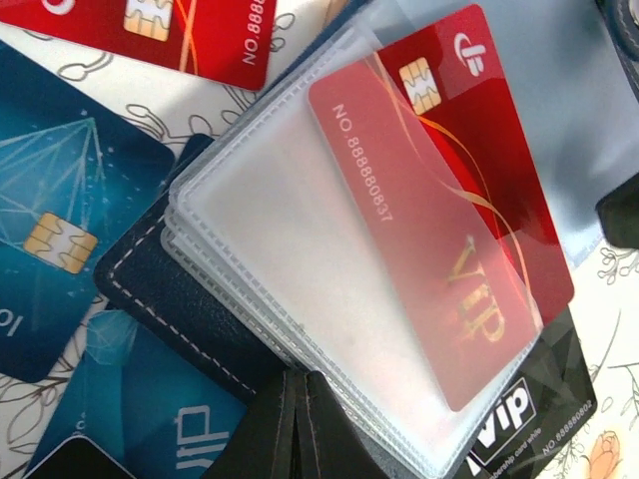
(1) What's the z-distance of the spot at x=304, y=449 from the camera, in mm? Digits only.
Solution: 62
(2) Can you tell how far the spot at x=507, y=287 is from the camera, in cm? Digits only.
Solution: 11.4
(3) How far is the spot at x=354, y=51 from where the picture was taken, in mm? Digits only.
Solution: 90
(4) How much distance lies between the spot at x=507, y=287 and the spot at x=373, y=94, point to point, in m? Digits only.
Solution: 0.061
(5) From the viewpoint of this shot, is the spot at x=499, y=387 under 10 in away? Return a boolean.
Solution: true
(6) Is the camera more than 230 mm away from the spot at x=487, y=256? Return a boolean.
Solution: false
